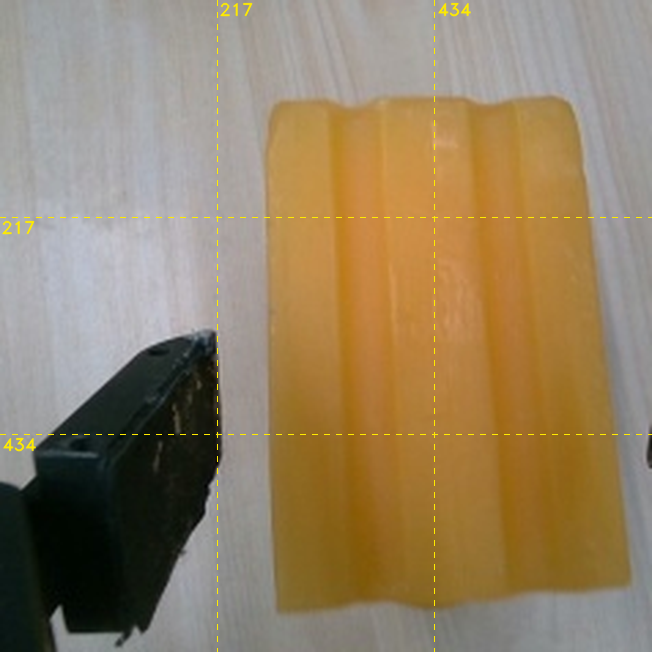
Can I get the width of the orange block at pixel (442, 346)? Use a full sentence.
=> The estimated width of the orange block at pixel (442, 346) is 71 millimetres.
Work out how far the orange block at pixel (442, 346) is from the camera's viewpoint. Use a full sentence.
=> The scene depth at the orange block at pixel (442, 346) is 125 millimetres.
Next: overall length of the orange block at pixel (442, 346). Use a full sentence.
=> Taking its longest dimension, the orange block at pixel (442, 346) measures about 108 millimetres.
